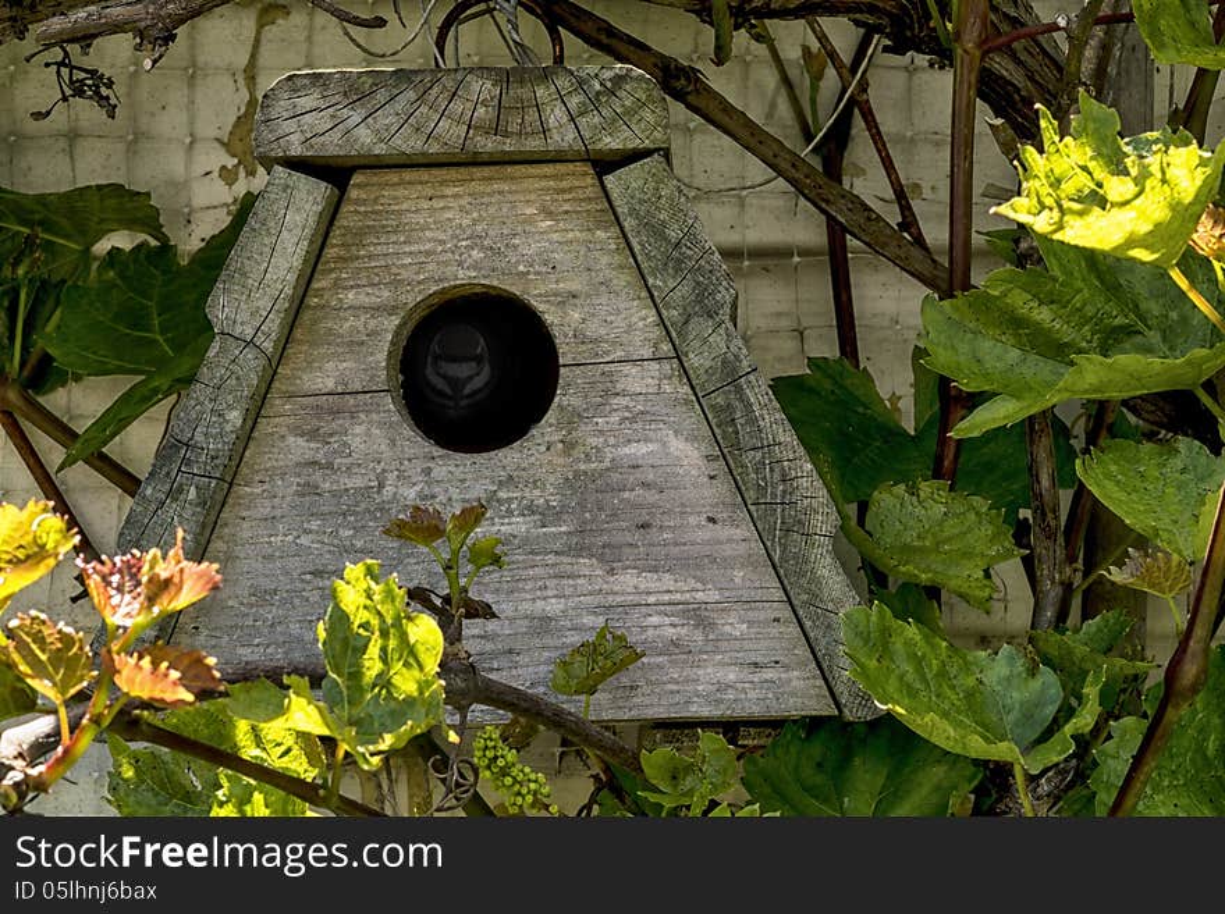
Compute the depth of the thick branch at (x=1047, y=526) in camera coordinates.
Around 86.8 cm.
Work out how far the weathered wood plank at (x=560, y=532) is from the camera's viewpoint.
Around 79.4 cm.
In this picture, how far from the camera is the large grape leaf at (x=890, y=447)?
Around 93.0 cm.
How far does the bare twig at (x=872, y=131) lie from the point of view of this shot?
Around 98.9 cm.
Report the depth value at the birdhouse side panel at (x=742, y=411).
Around 78.6 cm.
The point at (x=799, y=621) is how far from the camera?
Around 79.1 cm.
